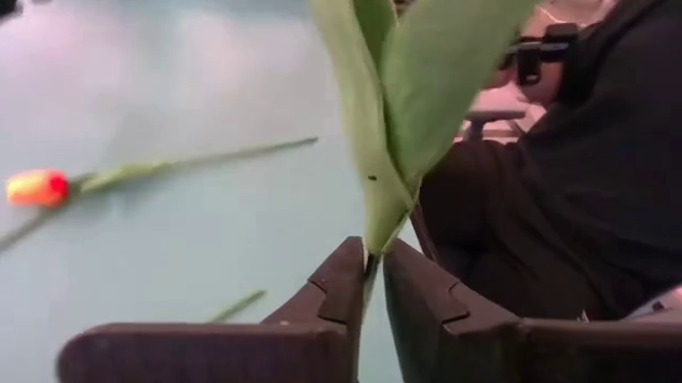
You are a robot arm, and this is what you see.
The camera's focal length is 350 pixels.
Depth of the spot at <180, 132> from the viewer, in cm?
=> 44.9 centimeters
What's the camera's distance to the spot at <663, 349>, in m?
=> 0.035 meters
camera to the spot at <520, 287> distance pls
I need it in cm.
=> 60.6 centimeters
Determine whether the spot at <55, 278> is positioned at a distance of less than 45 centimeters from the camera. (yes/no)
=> yes
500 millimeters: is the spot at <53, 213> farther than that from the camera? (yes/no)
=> no
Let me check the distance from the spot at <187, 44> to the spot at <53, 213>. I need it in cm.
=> 34.8 centimeters
